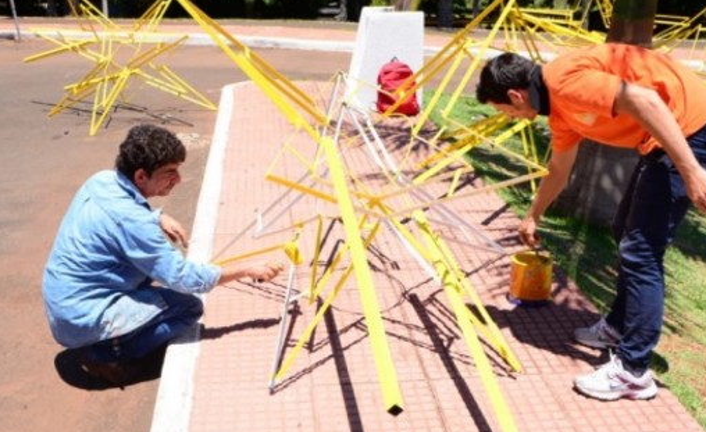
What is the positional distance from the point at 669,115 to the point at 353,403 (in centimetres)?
174

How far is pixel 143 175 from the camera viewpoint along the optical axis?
10.8 ft

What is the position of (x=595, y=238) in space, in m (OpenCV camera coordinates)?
(1.79, 0.16, 5.38)

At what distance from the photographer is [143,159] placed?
3.24 meters

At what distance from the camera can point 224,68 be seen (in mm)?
12326

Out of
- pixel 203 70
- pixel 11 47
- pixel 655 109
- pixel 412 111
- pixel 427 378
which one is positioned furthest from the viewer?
pixel 11 47

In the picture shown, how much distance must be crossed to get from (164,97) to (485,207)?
5.63 meters

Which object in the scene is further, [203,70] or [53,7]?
[53,7]

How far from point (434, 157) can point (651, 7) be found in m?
1.81

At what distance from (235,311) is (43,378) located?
1001 mm

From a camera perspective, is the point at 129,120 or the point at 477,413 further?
the point at 129,120

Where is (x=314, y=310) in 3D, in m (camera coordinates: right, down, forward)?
(-0.21, 0.52, 3.99)

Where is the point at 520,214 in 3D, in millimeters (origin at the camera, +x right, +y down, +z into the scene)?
(1285, -11, 5592)

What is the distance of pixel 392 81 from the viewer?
7.93 meters

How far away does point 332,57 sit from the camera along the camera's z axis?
14.5 meters

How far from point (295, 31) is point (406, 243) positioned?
15382 mm

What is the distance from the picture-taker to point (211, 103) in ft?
30.9

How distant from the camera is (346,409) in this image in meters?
3.15

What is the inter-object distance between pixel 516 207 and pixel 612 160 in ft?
2.61

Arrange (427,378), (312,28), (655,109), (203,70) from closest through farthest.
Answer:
1. (655,109)
2. (427,378)
3. (203,70)
4. (312,28)

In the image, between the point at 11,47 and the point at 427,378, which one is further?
the point at 11,47

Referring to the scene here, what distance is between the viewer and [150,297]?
11.3 ft

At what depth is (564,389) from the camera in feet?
10.9
